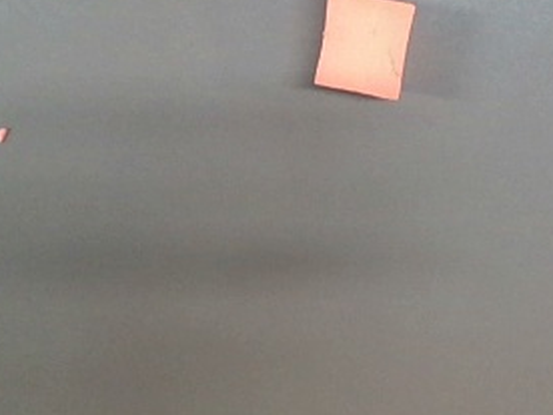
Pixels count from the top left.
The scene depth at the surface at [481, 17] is 0.556 m.
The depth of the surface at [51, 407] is 0.696 m.
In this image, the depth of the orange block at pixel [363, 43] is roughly 0.555 m.
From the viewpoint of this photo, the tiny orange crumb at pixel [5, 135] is 0.642 m away.
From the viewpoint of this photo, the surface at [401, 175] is 0.595 m away.
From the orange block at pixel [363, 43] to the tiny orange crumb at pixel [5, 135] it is 0.290 m.
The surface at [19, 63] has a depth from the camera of 0.626 m.
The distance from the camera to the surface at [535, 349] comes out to 0.609 m.
